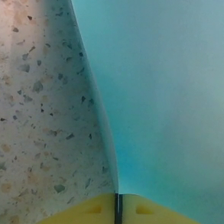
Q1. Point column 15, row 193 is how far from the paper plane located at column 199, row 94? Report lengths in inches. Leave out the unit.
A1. 2.6

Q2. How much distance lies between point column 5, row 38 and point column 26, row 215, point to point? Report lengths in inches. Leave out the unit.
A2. 2.1

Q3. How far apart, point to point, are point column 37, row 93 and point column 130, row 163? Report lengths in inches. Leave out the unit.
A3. 1.6

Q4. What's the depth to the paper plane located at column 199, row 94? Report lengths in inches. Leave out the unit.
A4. 3.9

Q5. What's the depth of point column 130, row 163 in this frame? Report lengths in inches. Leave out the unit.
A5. 4.2

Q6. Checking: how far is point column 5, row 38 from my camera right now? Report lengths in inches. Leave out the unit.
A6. 3.3

